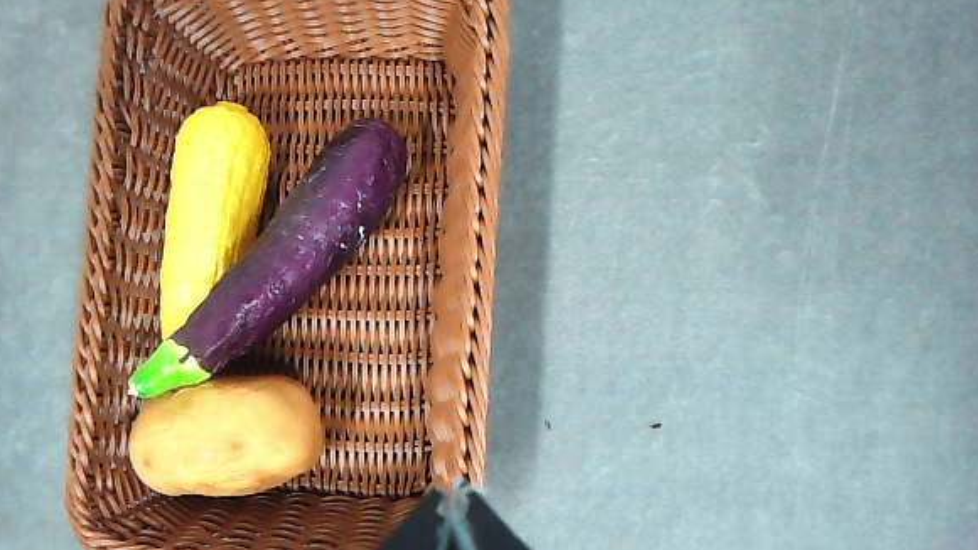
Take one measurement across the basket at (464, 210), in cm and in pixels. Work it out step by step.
True span: about 18.8 cm
Edge pixels: (85, 254), (493, 278)
Apparent span = sqrt((493 - 85)^2 + (278 - 254)^2) = 409 px
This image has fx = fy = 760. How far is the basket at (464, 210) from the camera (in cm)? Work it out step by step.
Depth = focal length * true span / apparent span = 760 * 18.8 / 409 = 34.9 cm
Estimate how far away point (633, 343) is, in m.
0.379
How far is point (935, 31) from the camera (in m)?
0.366
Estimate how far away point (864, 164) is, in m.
0.368
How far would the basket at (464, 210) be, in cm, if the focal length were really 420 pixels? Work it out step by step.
Depth = focal length * true span / apparent span = 420 * 18.8 / 409 = 19.3 cm
